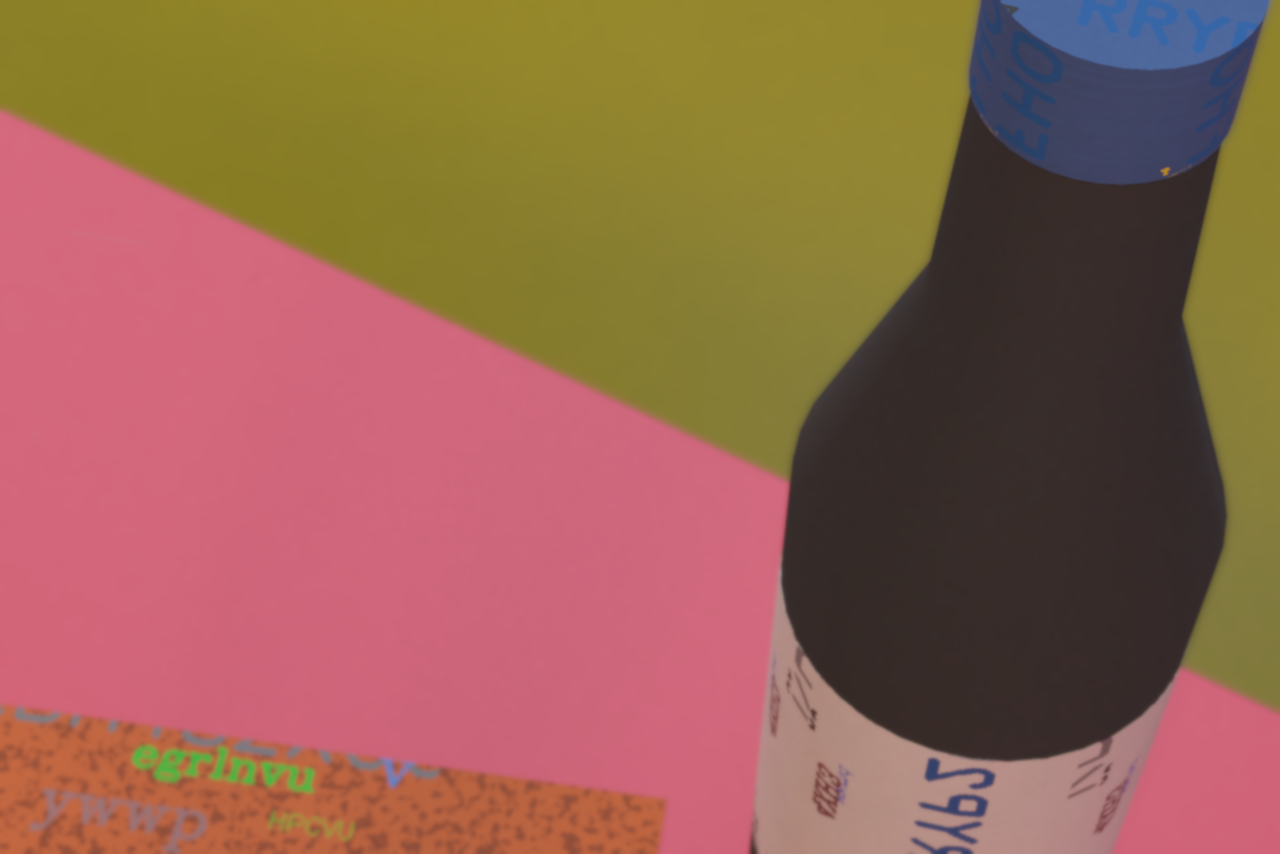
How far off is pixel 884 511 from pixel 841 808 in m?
0.07

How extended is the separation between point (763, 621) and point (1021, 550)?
182 mm

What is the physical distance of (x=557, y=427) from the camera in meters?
0.50

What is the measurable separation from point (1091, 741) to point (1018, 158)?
0.10m

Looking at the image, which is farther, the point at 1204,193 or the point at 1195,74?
the point at 1204,193

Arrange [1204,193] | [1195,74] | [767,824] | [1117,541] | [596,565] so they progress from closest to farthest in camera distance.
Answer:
[1195,74], [1204,193], [1117,541], [767,824], [596,565]

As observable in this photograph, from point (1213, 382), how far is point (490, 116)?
1.515 feet

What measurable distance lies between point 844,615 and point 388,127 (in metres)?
1.16

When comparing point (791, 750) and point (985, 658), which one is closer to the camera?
point (985, 658)

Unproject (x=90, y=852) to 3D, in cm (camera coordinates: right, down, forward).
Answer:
(-10.3, 8.0, 44.1)

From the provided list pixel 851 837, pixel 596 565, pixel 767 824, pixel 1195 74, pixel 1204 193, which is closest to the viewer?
pixel 1195 74

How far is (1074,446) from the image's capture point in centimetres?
28.8

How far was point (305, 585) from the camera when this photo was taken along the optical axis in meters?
0.48

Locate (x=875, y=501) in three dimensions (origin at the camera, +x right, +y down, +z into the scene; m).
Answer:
(0.030, 0.010, 0.304)

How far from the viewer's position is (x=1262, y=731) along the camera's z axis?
18.15 inches

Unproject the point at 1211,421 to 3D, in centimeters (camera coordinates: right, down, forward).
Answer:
(31.7, -0.3, 130.9)

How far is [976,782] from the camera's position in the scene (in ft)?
1.08

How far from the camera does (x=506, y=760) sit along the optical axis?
0.46 metres

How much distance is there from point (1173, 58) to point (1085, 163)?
0.052 ft

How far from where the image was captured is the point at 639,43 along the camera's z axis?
1.49 m

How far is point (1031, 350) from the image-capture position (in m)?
0.28

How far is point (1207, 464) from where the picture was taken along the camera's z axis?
0.31 meters

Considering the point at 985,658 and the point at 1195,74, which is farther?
the point at 985,658
